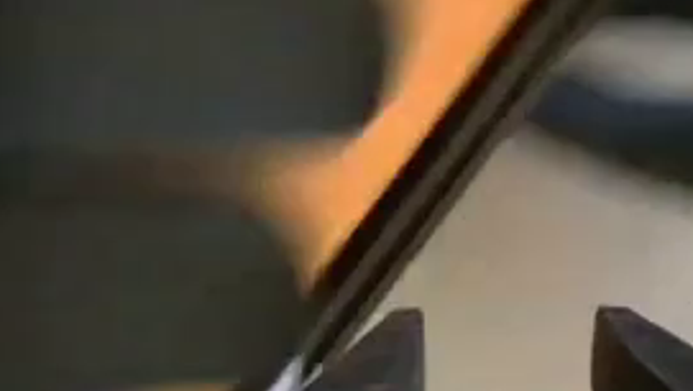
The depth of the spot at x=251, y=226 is 298 mm.
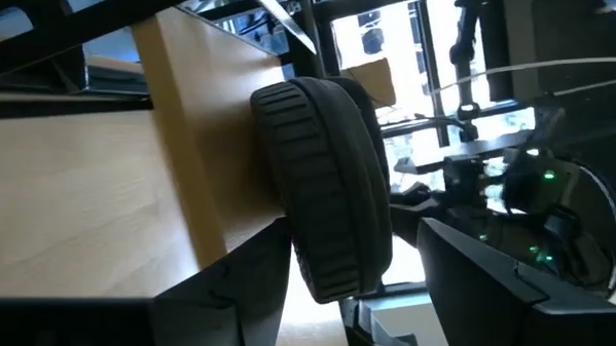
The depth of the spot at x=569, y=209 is 373 mm.
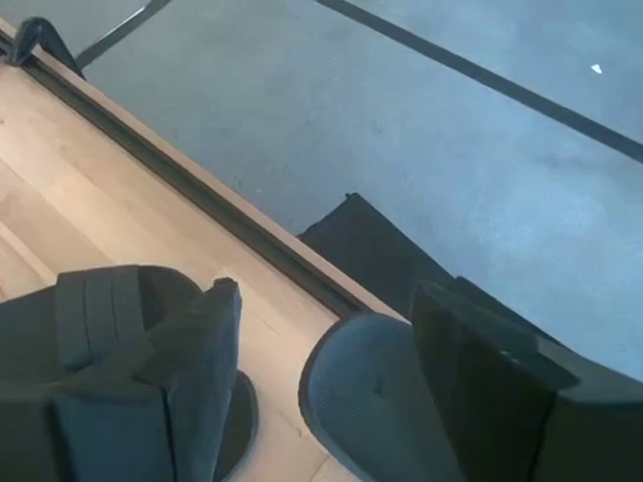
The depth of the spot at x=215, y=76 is 1669 mm.
